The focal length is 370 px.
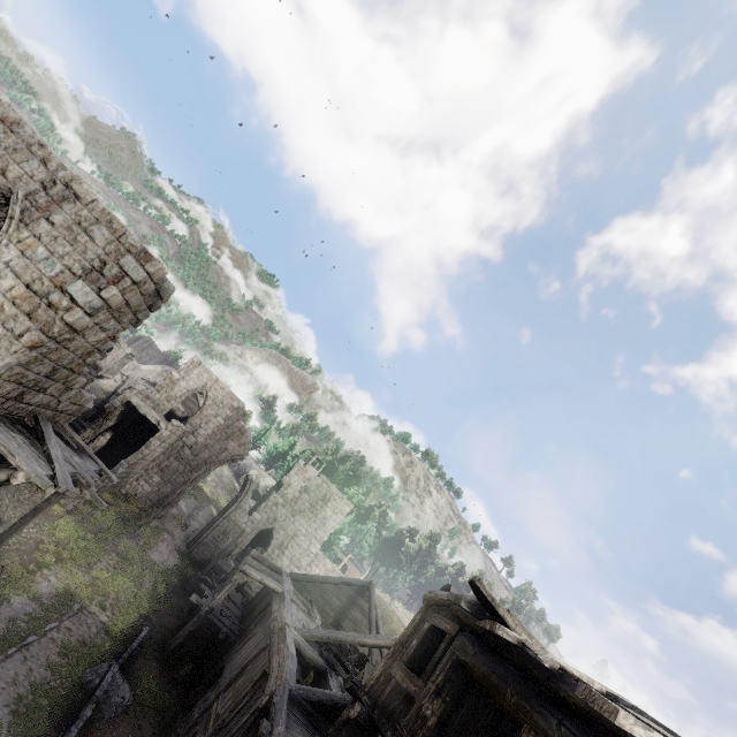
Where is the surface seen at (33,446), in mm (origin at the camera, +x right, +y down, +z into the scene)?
(-8284, 1925, 9125)

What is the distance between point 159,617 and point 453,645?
19.3 metres

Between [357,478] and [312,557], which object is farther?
[357,478]

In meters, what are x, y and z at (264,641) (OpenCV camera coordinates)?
(-4.22, 11.08, 14.93)

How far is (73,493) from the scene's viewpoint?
8.77 meters

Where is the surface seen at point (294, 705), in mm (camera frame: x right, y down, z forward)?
(-2049, 9291, 10164)

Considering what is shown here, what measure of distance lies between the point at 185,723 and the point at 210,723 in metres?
2.87

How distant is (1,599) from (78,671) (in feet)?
12.3

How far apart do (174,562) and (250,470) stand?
45.5 m

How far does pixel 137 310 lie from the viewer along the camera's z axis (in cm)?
994

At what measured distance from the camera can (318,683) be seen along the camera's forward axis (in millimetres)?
14266

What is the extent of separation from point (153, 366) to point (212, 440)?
38161 mm

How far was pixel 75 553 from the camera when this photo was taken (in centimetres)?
1811

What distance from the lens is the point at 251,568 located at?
19.0 m

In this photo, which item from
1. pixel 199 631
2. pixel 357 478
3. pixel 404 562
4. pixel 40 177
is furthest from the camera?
pixel 357 478

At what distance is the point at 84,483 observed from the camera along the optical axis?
10109mm

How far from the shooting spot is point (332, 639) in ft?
48.6

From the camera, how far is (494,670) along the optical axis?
19.6ft

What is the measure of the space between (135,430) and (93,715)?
2017 centimetres

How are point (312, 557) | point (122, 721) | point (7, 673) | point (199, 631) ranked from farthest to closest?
point (312, 557) → point (199, 631) → point (122, 721) → point (7, 673)

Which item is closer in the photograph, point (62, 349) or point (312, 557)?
point (62, 349)

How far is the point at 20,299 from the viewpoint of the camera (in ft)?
25.9
